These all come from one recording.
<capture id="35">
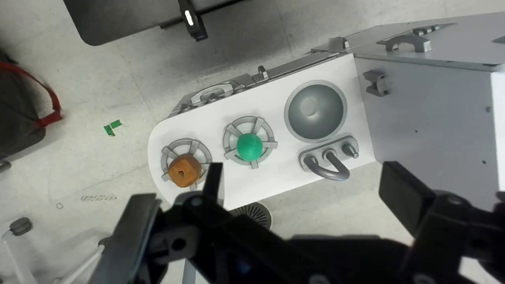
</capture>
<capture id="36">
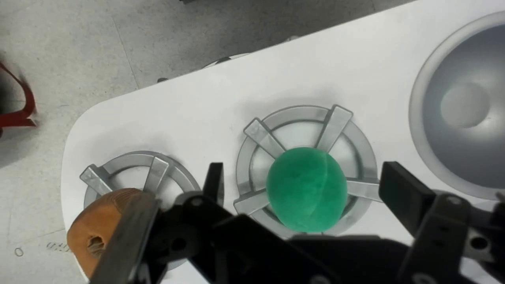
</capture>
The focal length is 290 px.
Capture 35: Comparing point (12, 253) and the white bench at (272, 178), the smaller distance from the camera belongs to the white bench at (272, 178).
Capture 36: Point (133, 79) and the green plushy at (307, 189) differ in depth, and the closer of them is the green plushy at (307, 189).
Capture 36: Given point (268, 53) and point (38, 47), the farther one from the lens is point (38, 47).
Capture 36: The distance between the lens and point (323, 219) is 8.7 inches.
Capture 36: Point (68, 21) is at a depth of 29.6 inches.
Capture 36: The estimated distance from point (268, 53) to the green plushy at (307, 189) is 5.6 inches.
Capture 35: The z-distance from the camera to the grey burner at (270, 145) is 29.4 inches.
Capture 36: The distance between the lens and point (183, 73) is 29.0 inches.
